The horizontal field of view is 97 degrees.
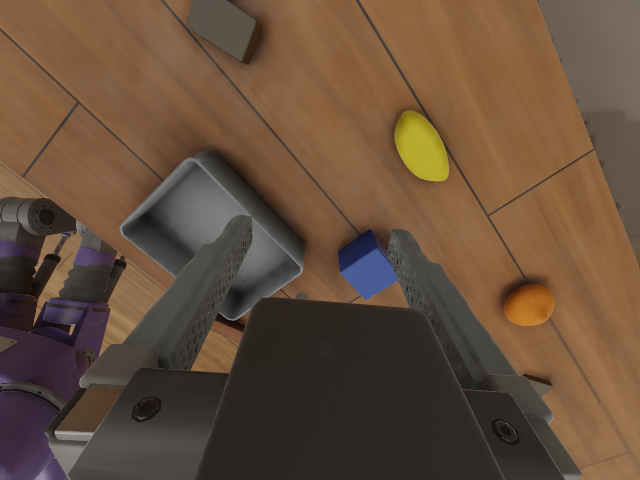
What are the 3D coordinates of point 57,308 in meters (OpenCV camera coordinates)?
(-0.583, 0.152, 0.633)

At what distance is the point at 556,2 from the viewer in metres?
0.596

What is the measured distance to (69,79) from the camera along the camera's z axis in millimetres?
274

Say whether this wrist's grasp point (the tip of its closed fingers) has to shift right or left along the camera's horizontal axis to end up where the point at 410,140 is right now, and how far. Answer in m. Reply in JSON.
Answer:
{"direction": "right", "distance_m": 0.083}

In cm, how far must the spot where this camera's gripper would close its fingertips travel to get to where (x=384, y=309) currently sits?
12.0

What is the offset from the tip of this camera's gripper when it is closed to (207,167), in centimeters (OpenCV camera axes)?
(-10.6, -6.5, 9.7)

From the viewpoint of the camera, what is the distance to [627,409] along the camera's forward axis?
491 millimetres

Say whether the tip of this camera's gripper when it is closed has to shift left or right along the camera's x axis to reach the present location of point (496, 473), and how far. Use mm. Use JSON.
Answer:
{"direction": "right", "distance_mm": 17}

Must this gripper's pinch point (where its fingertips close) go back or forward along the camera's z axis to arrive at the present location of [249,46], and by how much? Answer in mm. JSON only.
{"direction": "forward", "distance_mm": 74}

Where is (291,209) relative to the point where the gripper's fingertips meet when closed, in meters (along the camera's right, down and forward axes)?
(-0.034, -0.033, 0.163)

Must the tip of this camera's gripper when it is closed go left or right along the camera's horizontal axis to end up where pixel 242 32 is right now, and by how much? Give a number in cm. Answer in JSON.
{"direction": "left", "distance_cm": 6.4}

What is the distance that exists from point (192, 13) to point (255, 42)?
0.169ft

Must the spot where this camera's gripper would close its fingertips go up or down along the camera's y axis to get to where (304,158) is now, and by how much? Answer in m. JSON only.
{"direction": "up", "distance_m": 0.085}

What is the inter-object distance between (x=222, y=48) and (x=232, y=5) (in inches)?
1.22

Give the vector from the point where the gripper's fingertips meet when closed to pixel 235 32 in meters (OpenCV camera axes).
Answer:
(-0.070, -0.167, 0.065)

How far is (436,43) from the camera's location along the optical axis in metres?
0.259

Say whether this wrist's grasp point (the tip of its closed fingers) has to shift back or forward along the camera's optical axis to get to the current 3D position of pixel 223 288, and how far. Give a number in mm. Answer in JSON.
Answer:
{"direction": "back", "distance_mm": 51}

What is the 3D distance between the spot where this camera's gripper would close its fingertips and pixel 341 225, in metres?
0.174

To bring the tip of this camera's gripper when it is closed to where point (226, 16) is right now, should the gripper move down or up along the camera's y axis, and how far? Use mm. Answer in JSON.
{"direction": "up", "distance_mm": 177}

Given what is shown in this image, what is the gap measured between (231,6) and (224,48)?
30 mm
